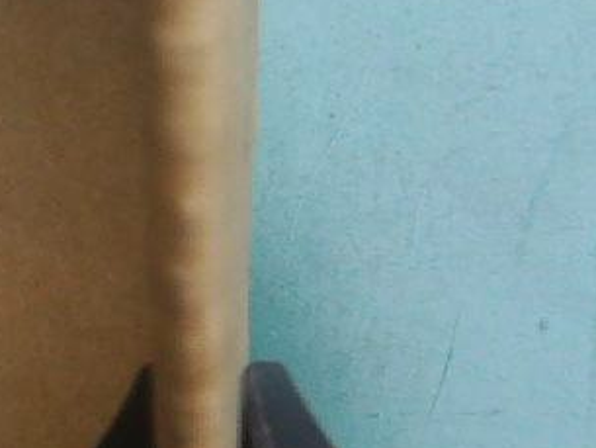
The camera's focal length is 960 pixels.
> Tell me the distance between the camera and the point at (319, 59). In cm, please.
41.2
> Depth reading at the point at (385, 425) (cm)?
38.0
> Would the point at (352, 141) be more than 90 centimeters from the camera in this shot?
No
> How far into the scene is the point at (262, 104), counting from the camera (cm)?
40.8
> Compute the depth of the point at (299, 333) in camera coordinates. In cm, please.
38.7
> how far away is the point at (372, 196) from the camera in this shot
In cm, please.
40.0
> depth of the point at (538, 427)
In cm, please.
38.0
